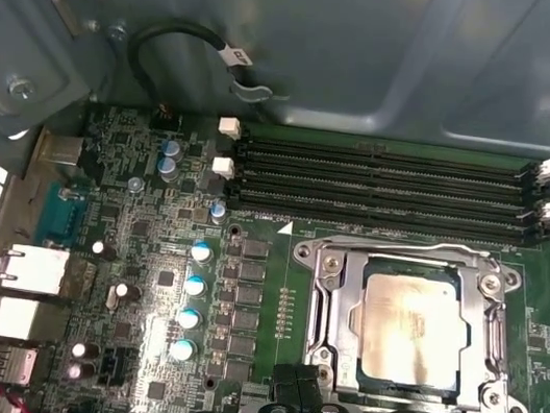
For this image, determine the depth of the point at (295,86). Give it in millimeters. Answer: 186 mm.
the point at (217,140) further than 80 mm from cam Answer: Yes.
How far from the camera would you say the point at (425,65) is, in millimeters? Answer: 159 mm.
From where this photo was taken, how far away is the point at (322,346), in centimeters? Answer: 16.9 cm.
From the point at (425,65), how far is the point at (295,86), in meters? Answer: 0.055 m.
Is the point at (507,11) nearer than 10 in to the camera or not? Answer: Yes.
